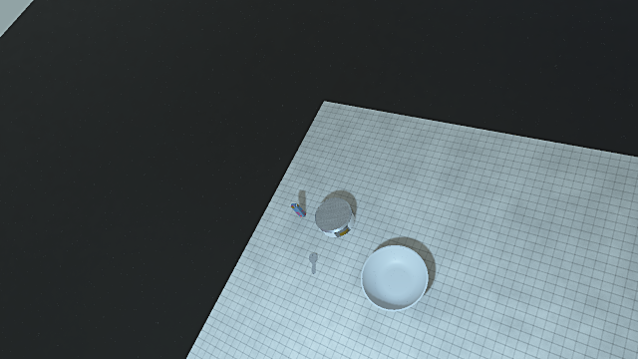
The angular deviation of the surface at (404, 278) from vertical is 90 degrees.
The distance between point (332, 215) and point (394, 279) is 7 inches.
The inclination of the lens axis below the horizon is 54 degrees.
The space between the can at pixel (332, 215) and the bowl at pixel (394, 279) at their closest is 3 inches.
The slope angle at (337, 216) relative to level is 0 degrees.
